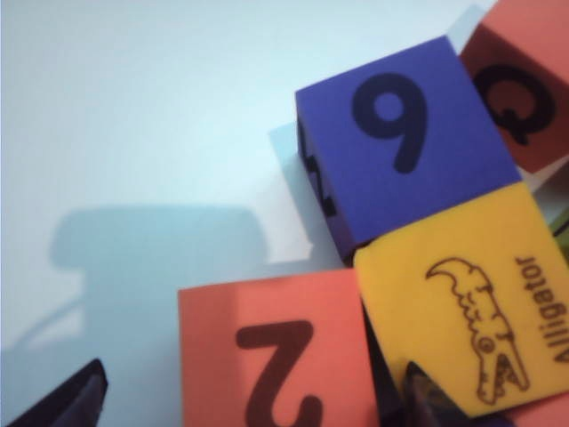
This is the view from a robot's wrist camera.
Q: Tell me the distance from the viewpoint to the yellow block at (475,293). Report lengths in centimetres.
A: Roughly 10.7 cm.
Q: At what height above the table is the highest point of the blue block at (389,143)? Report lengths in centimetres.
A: Roughly 5.1 cm.
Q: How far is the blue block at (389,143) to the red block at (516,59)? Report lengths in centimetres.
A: Roughly 4.9 cm.
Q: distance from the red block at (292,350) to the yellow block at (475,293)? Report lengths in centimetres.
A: Roughly 5.0 cm.
